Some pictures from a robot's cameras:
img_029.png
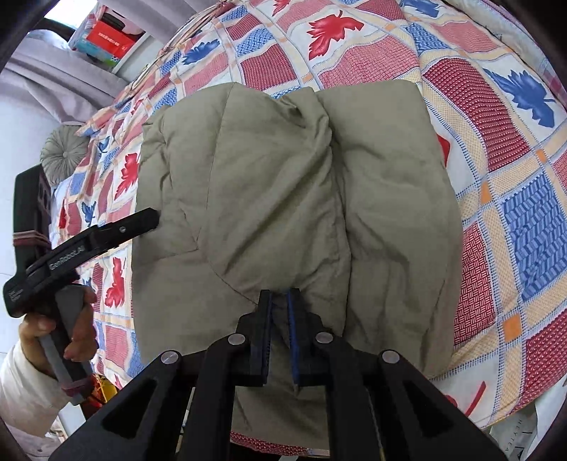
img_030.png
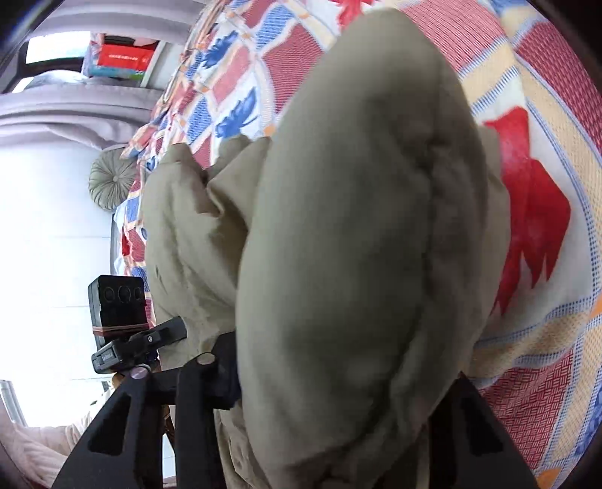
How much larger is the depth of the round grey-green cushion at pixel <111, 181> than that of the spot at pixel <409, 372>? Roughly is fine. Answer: 83cm.
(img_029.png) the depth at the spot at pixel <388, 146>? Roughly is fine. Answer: 12cm.
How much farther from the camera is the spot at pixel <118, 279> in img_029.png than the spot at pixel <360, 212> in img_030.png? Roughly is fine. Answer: 33cm.
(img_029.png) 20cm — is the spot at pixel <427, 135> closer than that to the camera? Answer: Yes.
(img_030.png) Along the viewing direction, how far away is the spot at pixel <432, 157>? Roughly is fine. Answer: 6cm.
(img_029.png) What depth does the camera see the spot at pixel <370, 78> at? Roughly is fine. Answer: 19cm.
